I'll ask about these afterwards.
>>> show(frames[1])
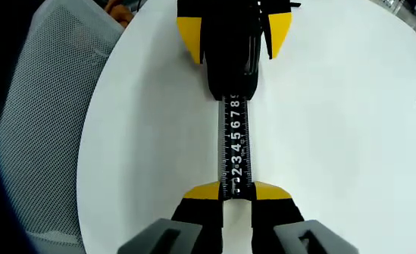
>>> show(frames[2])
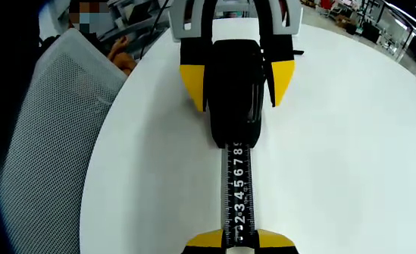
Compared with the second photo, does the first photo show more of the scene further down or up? down
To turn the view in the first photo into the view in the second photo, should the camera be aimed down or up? up
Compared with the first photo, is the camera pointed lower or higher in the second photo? higher
